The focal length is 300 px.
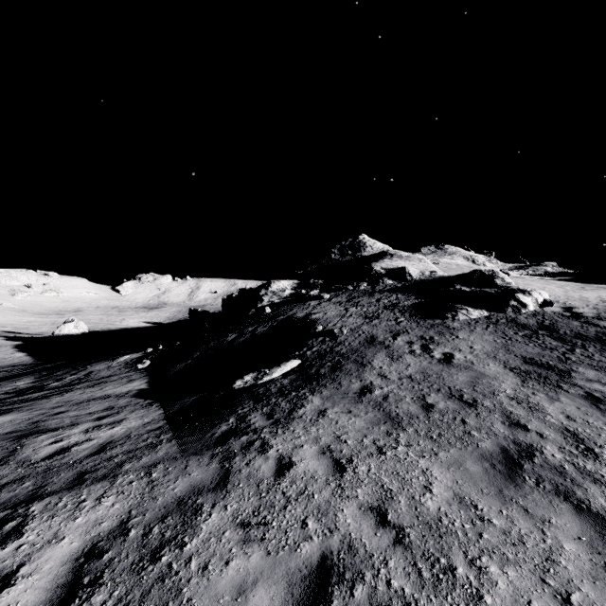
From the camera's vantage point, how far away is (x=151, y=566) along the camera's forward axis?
399cm

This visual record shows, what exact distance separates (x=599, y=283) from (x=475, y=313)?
27.6 meters

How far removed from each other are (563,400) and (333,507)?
679 centimetres

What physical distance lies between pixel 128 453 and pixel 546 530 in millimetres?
7917

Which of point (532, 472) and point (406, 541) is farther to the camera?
point (532, 472)

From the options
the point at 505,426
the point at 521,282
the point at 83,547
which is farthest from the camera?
the point at 521,282

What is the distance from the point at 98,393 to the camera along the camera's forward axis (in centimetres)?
1362

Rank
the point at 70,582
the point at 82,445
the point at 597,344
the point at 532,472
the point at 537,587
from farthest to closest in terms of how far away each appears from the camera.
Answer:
the point at 597,344, the point at 82,445, the point at 532,472, the point at 70,582, the point at 537,587

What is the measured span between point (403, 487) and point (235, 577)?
2.90 meters

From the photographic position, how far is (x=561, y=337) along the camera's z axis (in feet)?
41.4

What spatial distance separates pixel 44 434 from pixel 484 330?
17.1 m

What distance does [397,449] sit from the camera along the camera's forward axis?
6.22 meters

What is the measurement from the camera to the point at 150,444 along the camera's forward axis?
24.3ft

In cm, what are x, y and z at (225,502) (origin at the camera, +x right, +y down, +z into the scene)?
(-127, 329, 500)

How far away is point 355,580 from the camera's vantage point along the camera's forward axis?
11.8 feet

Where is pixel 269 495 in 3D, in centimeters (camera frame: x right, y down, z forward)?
(-57, 324, 510)

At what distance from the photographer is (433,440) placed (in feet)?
21.0

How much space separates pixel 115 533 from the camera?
4.61 meters

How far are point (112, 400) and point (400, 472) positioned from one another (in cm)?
1178

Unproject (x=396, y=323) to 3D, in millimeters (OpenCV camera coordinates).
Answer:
(5209, 1137, 16922)

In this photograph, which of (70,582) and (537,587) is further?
(70,582)

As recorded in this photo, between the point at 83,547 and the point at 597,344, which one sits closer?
the point at 83,547

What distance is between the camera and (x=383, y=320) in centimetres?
1780
